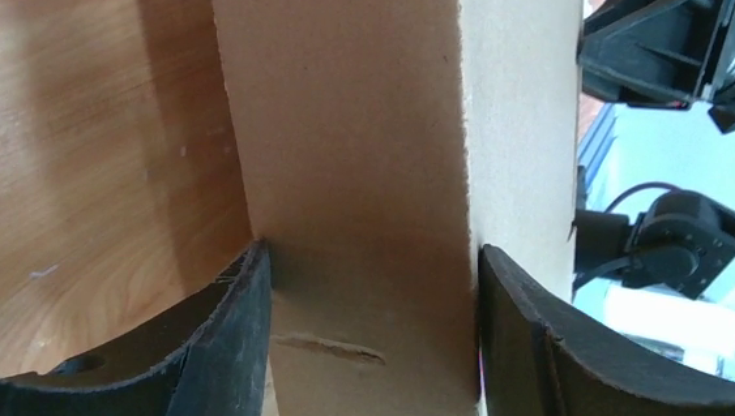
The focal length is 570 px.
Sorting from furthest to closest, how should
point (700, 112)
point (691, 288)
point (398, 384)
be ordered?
1. point (700, 112)
2. point (691, 288)
3. point (398, 384)

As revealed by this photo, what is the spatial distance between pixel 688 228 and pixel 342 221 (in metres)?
0.415

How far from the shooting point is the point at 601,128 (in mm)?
700

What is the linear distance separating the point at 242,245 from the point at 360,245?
8.4cm

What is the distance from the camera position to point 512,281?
111mm

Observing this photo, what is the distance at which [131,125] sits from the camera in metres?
0.161

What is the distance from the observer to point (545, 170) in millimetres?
237

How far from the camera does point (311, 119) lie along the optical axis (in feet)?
0.410

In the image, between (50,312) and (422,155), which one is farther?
(50,312)

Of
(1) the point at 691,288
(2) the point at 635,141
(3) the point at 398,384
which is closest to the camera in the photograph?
(3) the point at 398,384

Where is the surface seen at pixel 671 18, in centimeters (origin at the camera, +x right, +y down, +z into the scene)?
(18.0, -11.2, 32.3)

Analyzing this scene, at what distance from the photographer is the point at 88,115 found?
0.150 m

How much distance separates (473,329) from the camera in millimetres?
96

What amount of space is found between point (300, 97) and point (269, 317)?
0.167 feet

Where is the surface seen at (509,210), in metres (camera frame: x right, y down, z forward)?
(0.043, 0.001, 0.171)

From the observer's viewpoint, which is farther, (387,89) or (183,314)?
(387,89)

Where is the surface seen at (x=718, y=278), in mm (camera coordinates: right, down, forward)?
(287, 58, 451)

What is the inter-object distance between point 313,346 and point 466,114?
7.1cm

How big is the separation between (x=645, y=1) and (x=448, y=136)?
12.73 inches

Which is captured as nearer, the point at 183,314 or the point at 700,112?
the point at 183,314

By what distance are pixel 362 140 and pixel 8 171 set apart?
0.086 meters

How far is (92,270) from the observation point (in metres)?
0.157

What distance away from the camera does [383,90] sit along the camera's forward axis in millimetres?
118
